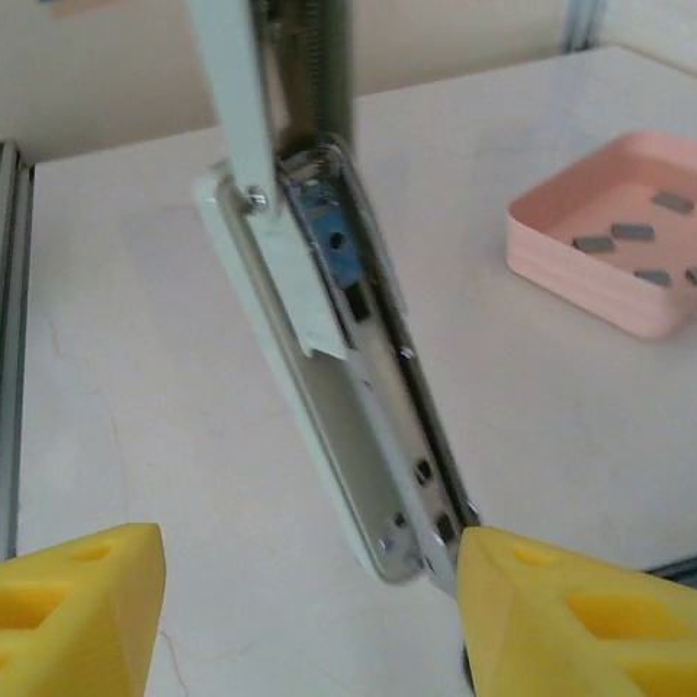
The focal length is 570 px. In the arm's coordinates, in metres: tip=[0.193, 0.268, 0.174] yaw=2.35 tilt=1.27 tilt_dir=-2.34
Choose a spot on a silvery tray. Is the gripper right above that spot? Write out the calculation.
Silvery tray: pixel (392, 405)
Where the gripper would land: below the image
Gap right in the image ≈ 0.018 m
Gap up in the image ≈ 0.045 m
Image right, in the arm's axes = (cos(yaw), sin(yaw)) = (cos(2.35), sin(2.35)) = (-0.703, 0.711)
Image up, in the arm's axes = (-sin(yaw), cos(yaw)) = (-0.711, -0.703)
Move = gap right × image right + gap up × image up = 0.018 × (-0.703, 0.711) + 0.045 × (-0.711, -0.703) = (-0.045, -0.019) m
Target = tip + move = (0.193, 0.268) + (-0.045, -0.019) = (0.148, 0.249) m
Distance to move = √((-0.045)² + (-0.019)²) = 0.049 m
Lined up (within 0.02 m)? 0.049 ≥ 0.02, so no
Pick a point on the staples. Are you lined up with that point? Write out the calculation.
Staples: pixel (633, 231)
Where the gripper would land: below the image
Gap right in the image ≈ 0.226 m
Gap up in the image ≈ 0.317 m
Image right, in the arm's axes = (cos(yaw), sin(yaw)) = (cos(2.35), sin(2.35)) = (-0.703, 0.711)
Image up, in the arm's axes = (-sin(yaw), cos(yaw)) = (-0.711, -0.703)
Move = gap right × image right + gap up × image up = 0.226 × (-0.703, 0.711) + 0.317 × (-0.711, -0.703) = (-0.384, -0.062) m
Target = tip + move = (0.193, 0.268) + (-0.384, -0.062) = (-0.191, 0.206) m
Distance to move = √((-0.384)² + (-0.062)²) = 0.389 m
Lined up (within 0.02 m)? 0.389 ≥ 0.02, so no
